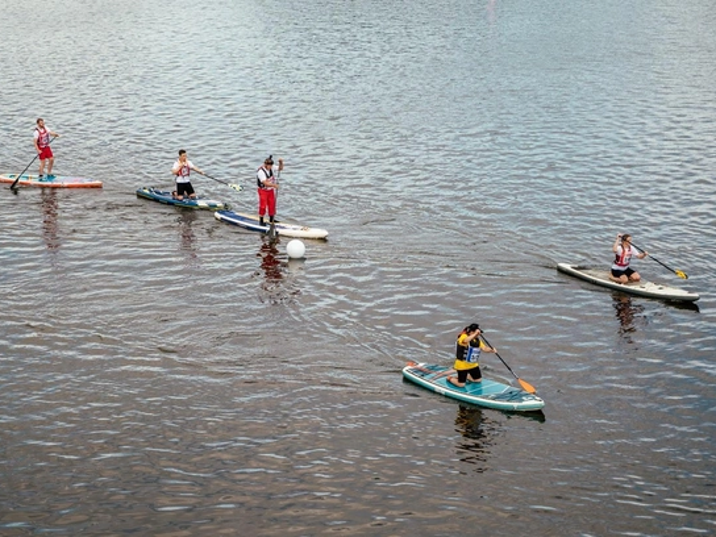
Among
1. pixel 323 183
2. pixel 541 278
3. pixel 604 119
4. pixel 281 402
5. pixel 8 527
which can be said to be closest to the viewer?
pixel 8 527

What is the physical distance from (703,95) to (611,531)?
5338 cm

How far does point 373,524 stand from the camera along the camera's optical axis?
2264 cm

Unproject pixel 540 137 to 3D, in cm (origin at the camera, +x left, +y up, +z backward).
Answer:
(-1079, 776, -5837)

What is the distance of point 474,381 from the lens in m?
28.0

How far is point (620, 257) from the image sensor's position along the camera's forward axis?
3551cm

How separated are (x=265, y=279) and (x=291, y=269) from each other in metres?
1.43

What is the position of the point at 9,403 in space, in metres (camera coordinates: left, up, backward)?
(9.62, -3.73, -27.11)

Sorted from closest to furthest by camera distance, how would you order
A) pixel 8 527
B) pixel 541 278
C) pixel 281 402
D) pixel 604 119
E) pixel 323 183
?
pixel 8 527 < pixel 281 402 < pixel 541 278 < pixel 323 183 < pixel 604 119

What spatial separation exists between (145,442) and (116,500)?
251 cm

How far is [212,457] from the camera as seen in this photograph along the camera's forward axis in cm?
2489

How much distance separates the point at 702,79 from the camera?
74.4 m

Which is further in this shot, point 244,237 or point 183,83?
point 183,83

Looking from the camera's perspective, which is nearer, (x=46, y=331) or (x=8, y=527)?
(x=8, y=527)

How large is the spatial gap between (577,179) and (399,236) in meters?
13.4

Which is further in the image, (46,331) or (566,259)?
(566,259)

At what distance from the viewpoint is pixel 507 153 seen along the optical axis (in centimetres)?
5488

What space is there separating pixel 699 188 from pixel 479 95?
78.9ft

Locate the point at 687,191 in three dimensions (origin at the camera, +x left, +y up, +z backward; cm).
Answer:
(-1604, 375, -4801)

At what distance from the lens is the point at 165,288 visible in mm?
34759

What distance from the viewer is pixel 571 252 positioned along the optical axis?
130 feet

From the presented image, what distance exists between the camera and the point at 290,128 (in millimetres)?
60281

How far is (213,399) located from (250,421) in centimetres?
159
